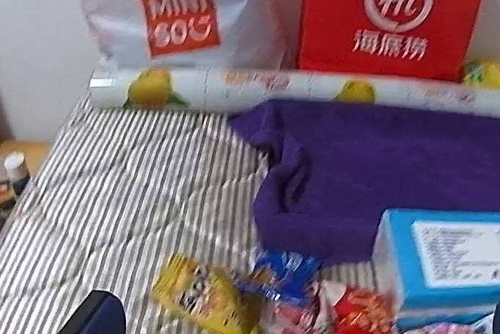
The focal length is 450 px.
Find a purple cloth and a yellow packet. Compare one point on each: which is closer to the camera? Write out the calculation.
Purple cloth: at (391, 164), depth ≈ 50.9 cm
Yellow packet: at (211, 303), depth ≈ 30.6 cm
Compare the depths: 30.6 < 50.9
Closer to the camera: yellow packet
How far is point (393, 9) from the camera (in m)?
0.536
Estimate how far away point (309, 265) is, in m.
0.348
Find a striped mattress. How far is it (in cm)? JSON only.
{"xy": [112, 217], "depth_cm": 40.1}
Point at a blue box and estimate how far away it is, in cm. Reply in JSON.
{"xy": [470, 260], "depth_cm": 33.2}
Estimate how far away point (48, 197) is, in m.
0.406
